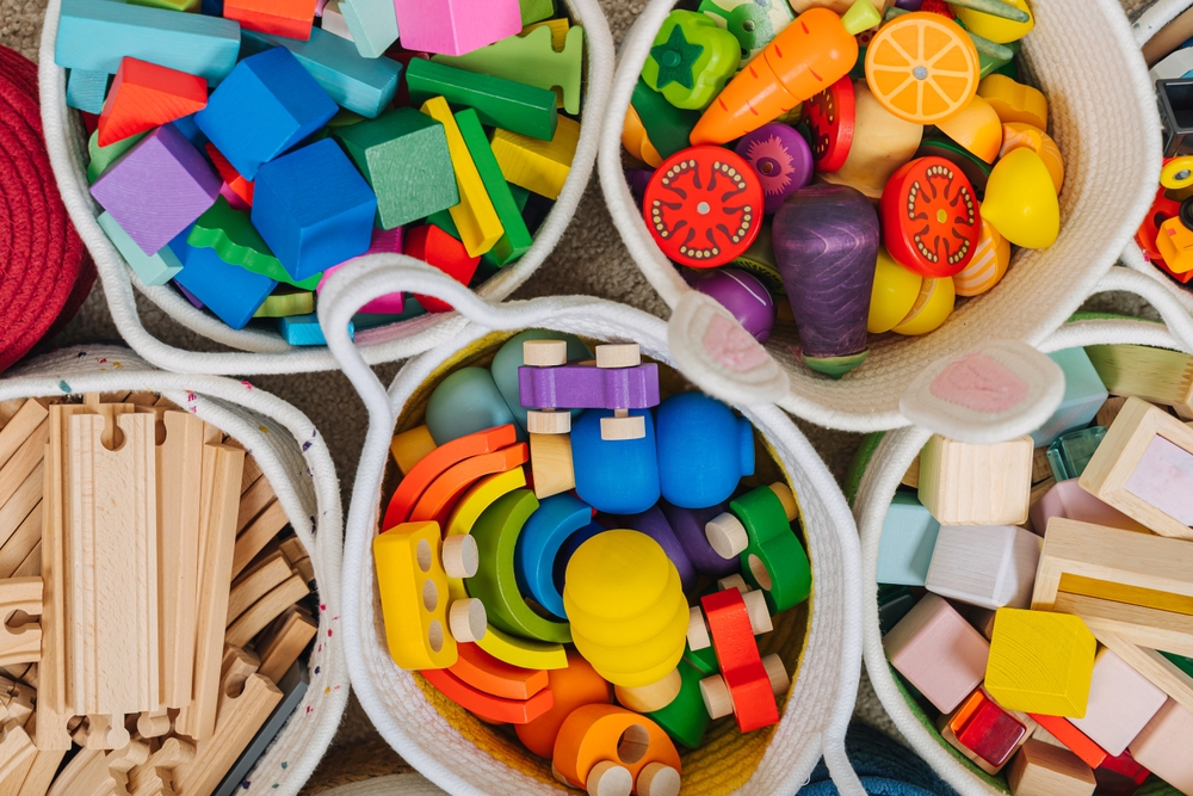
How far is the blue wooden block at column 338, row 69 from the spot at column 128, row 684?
Going straight from the blue wooden block at column 338, row 69 to the spot at column 128, row 684 covers 28.6 cm.
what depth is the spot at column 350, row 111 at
Along the camera's viewing axis, the spot at column 350, row 111 is 47.9 cm out.
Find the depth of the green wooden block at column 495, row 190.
The z-distance from the camera to the green wooden block at column 495, row 190 is 47.0 cm.
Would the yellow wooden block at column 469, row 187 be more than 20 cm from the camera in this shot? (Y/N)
Y
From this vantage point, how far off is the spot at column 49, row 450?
From the viewpoint of this photo, the spot at column 49, row 450 is 47.4 cm away.
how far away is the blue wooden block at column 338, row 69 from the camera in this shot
Relative to the camera, the blue wooden block at column 338, row 69 sits at a depth of 45.0 cm.
